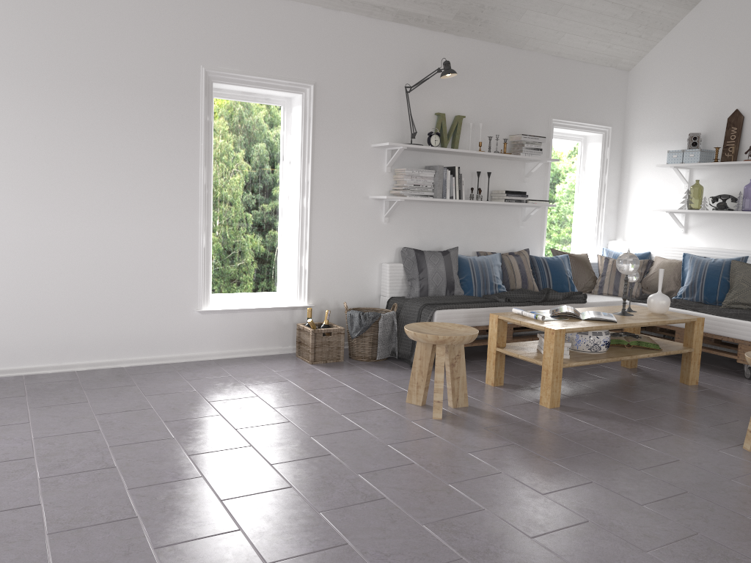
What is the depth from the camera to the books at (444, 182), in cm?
545.4
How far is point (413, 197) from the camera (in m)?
5.381
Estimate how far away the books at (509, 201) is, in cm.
587.0
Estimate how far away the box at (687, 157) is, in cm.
595.0
